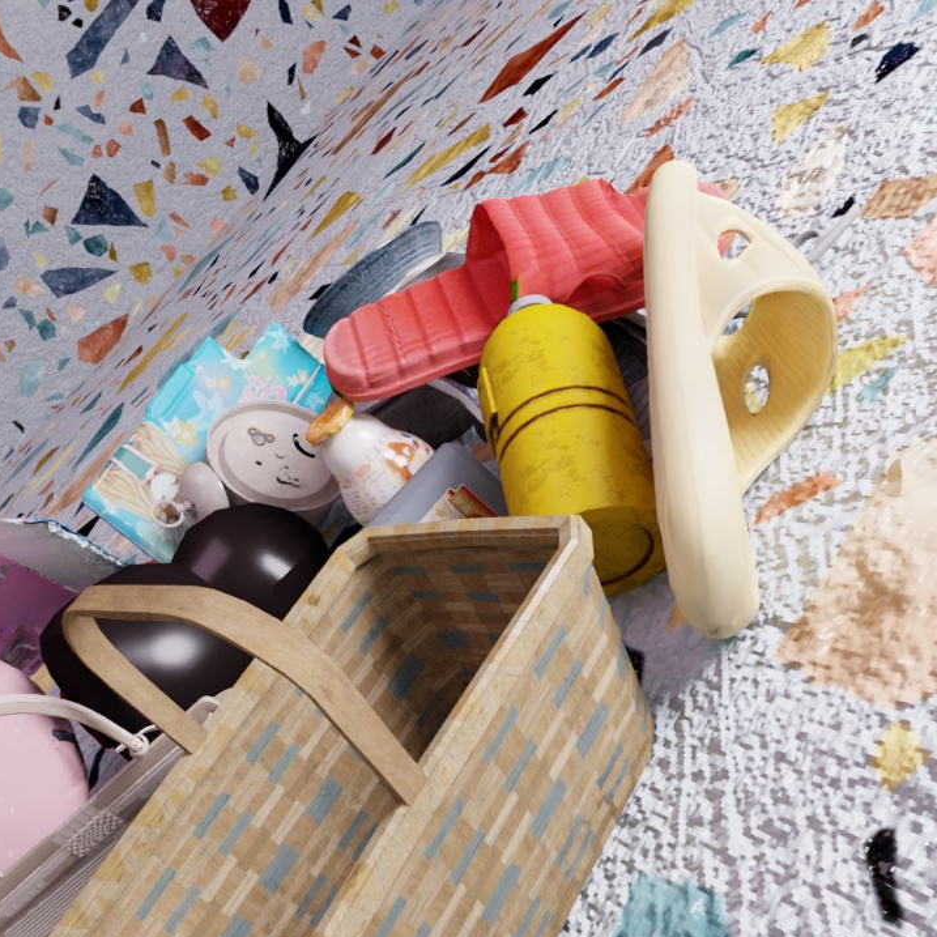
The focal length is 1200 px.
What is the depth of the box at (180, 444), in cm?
92.5
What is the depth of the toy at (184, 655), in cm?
74.7
